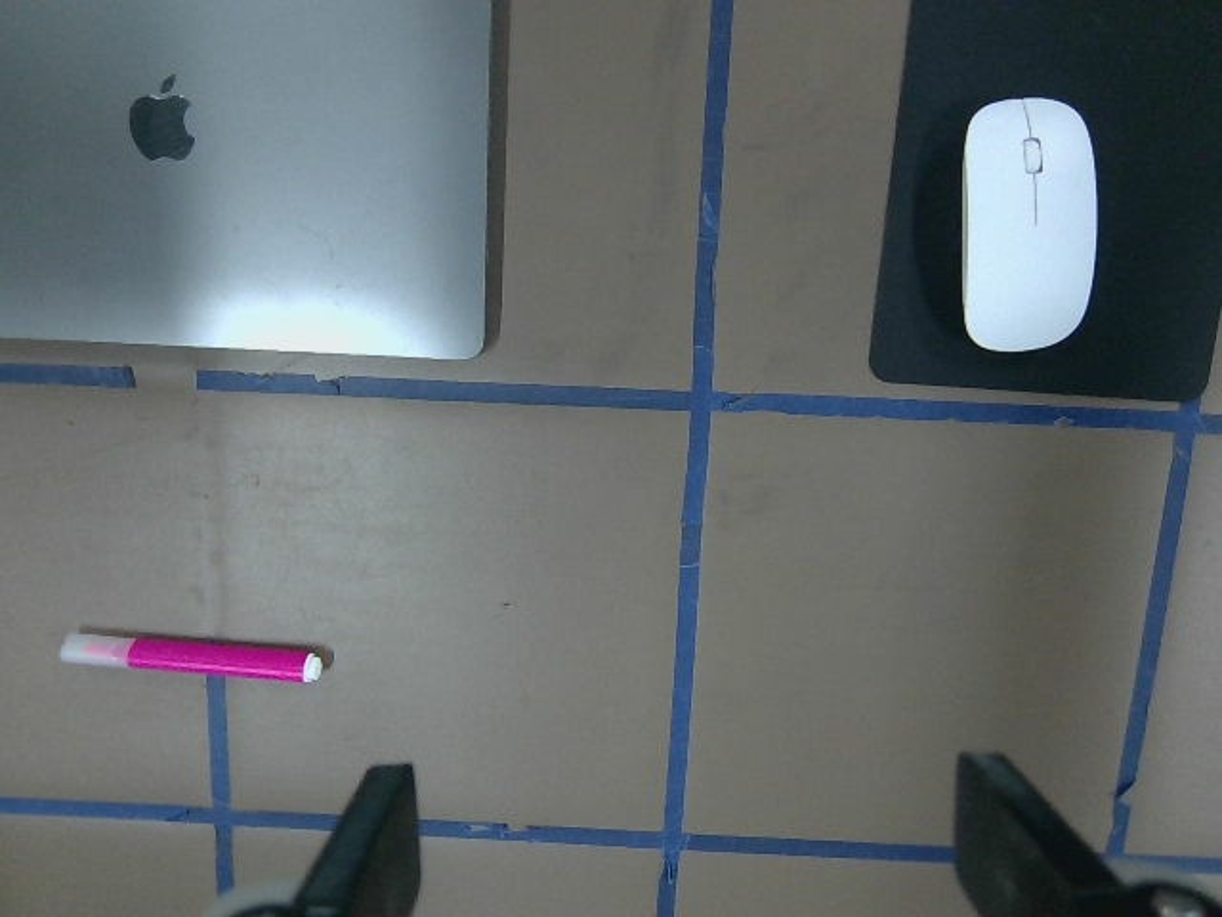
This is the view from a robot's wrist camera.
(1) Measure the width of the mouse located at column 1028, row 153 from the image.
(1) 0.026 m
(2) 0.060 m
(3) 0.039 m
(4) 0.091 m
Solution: (2) 0.060 m
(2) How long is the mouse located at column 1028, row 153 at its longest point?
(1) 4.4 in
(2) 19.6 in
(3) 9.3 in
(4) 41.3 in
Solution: (1) 4.4 in
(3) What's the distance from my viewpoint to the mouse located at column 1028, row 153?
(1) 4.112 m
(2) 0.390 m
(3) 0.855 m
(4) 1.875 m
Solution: (2) 0.390 m
